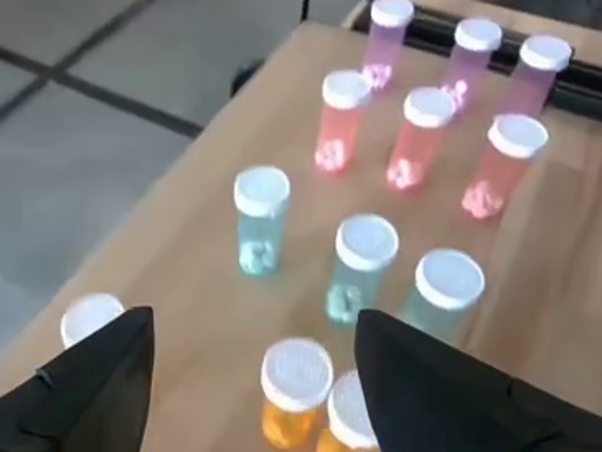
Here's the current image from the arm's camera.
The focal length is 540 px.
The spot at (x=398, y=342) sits 91 mm from the camera.
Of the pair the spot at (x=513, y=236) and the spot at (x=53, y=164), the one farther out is the spot at (x=53, y=164).
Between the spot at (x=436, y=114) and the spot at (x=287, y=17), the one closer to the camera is the spot at (x=436, y=114).
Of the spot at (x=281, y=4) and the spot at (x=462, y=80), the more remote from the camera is the spot at (x=281, y=4).
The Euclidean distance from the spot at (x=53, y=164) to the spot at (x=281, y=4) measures 1268 mm.
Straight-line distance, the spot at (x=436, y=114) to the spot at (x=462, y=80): 94 mm.
